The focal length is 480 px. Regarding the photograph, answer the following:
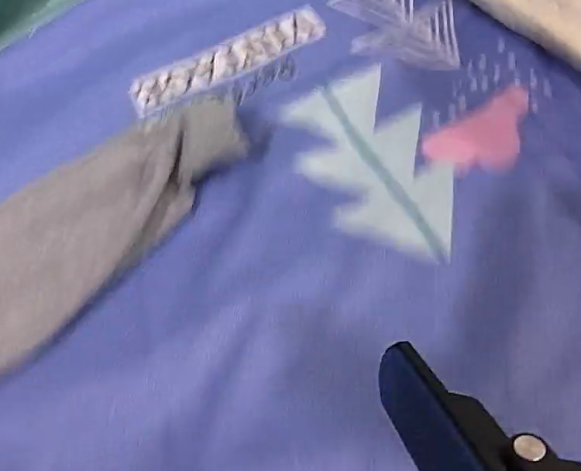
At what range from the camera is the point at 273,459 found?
207 millimetres

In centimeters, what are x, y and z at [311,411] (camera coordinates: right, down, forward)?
(1.3, 8.4, 21.9)

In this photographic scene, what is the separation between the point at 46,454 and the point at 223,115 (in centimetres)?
23.9

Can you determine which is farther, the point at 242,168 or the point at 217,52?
the point at 217,52

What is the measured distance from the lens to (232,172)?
0.32 m

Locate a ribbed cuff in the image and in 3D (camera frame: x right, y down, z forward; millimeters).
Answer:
[211, 138], at (-50, -62, 300)

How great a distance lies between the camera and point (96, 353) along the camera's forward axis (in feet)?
0.85

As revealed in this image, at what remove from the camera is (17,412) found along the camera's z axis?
24.3 centimetres

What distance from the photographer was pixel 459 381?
0.21 m

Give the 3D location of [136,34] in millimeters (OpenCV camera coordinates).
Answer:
(-138, -189, 401)

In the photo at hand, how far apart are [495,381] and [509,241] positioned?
80 millimetres

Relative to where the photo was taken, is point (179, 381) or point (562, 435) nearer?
point (562, 435)

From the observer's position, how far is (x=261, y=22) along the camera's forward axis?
1.274 feet

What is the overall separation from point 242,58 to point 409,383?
0.33 metres

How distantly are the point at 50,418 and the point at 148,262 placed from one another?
0.381ft

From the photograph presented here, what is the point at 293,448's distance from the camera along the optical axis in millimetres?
209

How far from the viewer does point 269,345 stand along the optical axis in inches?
9.63
